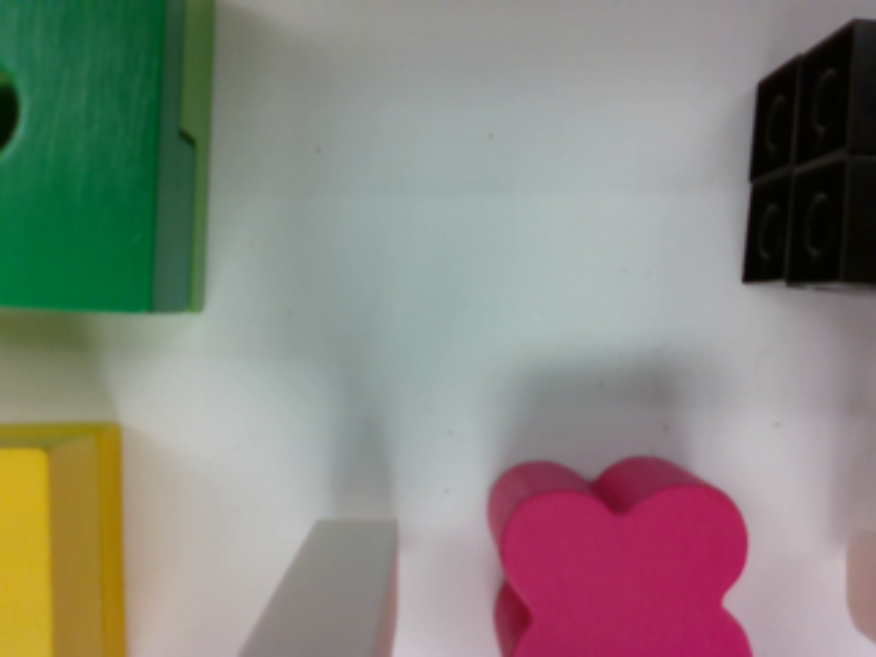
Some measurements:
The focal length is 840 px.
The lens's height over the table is 160 mm.
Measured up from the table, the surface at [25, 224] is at 29 mm.
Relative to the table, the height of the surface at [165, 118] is 26 mm.
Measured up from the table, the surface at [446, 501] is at 0 mm.
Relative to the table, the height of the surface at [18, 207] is 29 mm.
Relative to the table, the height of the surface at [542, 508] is 25 mm.
